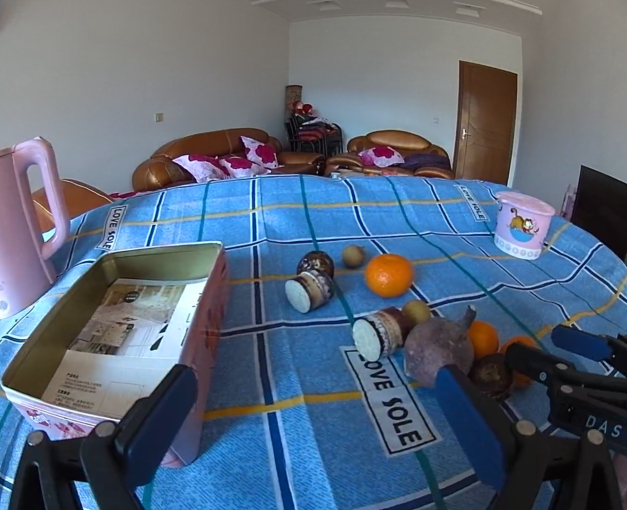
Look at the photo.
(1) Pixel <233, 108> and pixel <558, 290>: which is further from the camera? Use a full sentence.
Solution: Between pixel <233, 108> and pixel <558, 290>, the greater distance from the camera belongs to pixel <233, 108>.
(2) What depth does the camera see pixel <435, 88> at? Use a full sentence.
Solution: The z-distance from the camera to pixel <435, 88> is 11 ft.
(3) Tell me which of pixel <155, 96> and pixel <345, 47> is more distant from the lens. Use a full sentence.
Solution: Of the two, pixel <155, 96> and pixel <345, 47>, the farther is pixel <345, 47>.
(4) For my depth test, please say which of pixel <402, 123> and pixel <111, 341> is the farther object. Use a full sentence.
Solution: Between pixel <402, 123> and pixel <111, 341>, the greater distance from the camera belongs to pixel <402, 123>.
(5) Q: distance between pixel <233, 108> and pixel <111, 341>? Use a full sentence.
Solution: Measured in 3D, the distance from pixel <233, 108> to pixel <111, 341> is 12 ft.
